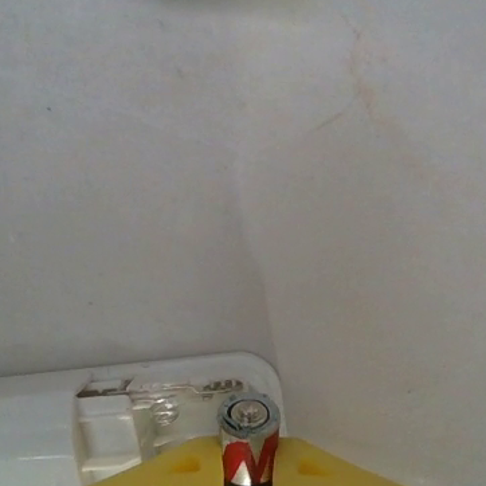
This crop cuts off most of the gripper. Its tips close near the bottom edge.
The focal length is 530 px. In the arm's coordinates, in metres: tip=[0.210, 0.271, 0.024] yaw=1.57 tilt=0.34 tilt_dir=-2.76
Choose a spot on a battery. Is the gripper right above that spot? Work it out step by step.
Battery: at (249, 418)
Where the gripper would land: (252, 466)
Gap right in the image ~ 0.001 m
Gap up in the image ~ 0.013 m
Image right, in the arm's axes = (cos(yaw), sin(yaw)) = (cos(1.57), sin(1.57)) = (0.001, 1.000)
Image up, in the arm's axes = (-sin(yaw), cos(yaw)) = (-1.000, 0.001)
Move = gap right * image right + gap up * image up = 0.001 * (0.001, 1.000) + 0.013 * (-1.000, 0.001) = (-0.013, 0.001) m
Goal = tip + move = (0.210, 0.271) + (-0.013, 0.001) = (0.197, 0.272) m
Distance to move = sqrt((-0.013)**2 + 0.001**2) = 0.013 m
Lined up (within 0.02 m)? 0.013 < 0.02, so yes
